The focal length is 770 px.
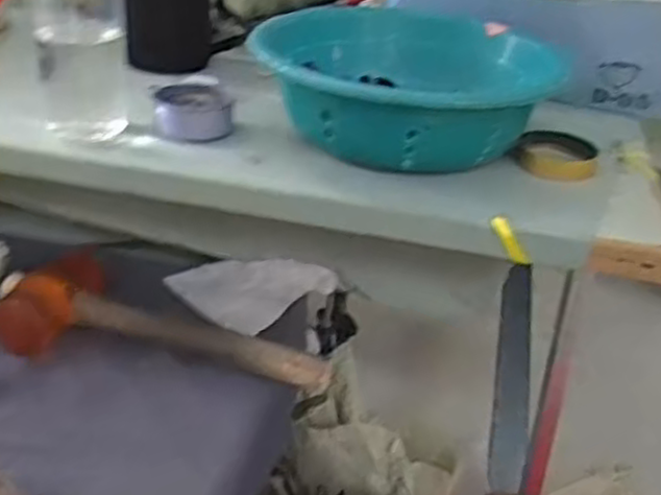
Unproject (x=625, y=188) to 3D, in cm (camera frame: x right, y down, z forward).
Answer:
(24.2, -4.8, 61.8)

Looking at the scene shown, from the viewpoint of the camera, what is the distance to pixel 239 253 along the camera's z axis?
2.574ft

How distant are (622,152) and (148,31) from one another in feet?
1.587

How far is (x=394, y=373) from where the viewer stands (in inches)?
59.37

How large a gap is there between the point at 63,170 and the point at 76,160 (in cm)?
1.3

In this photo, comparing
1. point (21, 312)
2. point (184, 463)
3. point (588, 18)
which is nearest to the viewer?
point (184, 463)

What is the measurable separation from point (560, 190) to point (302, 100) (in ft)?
0.723

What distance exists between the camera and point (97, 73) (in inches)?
24.66

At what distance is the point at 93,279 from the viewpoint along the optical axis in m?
0.756

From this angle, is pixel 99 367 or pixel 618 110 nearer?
pixel 99 367

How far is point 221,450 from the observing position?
601mm

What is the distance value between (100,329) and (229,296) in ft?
0.401

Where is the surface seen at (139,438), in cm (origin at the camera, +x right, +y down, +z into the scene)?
(-15.0, 14.9, 61.6)

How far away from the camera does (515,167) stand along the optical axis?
2.111 ft

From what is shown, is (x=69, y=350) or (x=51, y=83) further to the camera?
(x=69, y=350)

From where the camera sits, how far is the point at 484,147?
600 millimetres

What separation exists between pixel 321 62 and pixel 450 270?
0.241 meters

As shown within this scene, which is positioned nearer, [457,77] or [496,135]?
[496,135]

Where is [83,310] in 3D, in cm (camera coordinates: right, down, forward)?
(-22.0, 5.6, 69.6)

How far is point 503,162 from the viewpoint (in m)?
0.649

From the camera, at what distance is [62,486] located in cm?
58.0

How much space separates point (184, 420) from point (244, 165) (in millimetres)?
210

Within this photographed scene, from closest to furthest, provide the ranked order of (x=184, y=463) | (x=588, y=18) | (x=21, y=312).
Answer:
(x=184, y=463) → (x=21, y=312) → (x=588, y=18)
